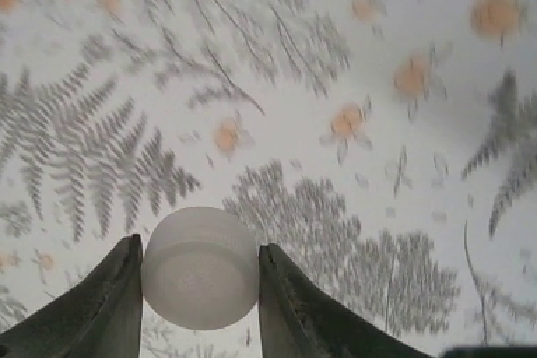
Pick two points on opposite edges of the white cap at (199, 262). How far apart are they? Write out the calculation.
Physical span ≈ 3.3 cm
Edge pixels: (199, 207), (199, 329)
Span in pixels = 329 − 207 = 122 px
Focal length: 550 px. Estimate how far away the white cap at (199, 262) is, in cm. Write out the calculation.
Distance = focal length × physical span ÷ span in pixels = 550 × 3.3 ÷ 122 = 14.9 cm
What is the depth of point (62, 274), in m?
0.337
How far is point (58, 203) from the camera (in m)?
0.338
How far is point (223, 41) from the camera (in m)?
0.291
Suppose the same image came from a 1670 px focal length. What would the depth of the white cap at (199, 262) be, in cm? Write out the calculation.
Distance = focal length × physical span ÷ span in pixels = 1670 × 3.3 ÷ 122 = 45.2 cm
